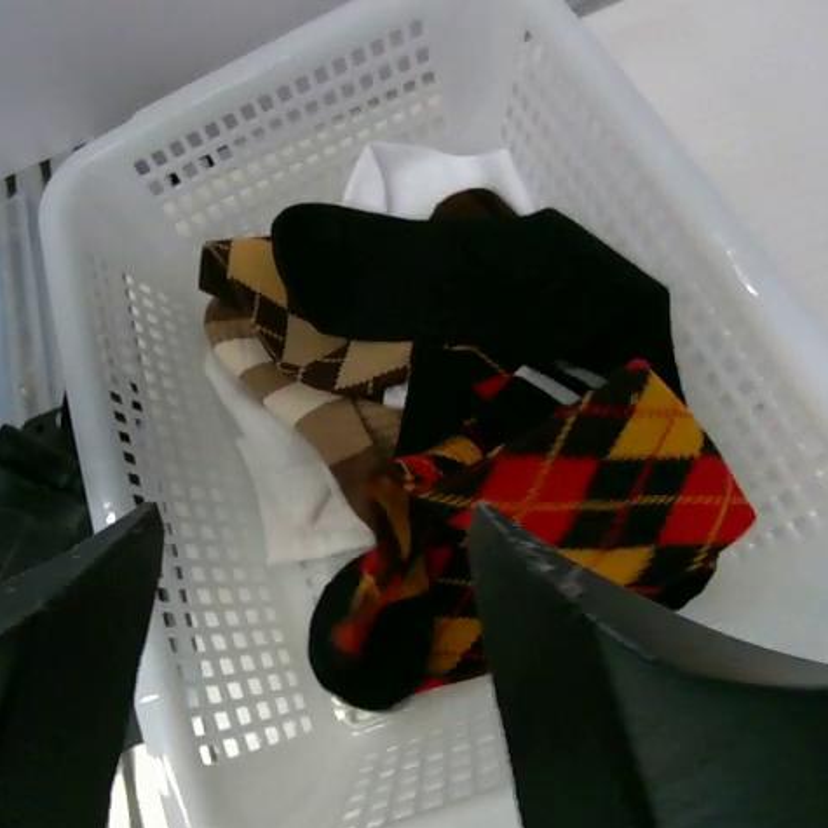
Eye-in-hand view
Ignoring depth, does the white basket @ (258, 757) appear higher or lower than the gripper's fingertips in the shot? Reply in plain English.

The white basket @ (258, 757) is lower in the shot.

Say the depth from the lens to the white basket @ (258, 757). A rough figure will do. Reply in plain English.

The distance from the camera to the white basket is 0.27 m.

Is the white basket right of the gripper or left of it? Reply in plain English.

To bring the tool in line with the white basket, nudge it left.

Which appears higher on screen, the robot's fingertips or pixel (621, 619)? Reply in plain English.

The robot's fingertips are higher in the camera image.

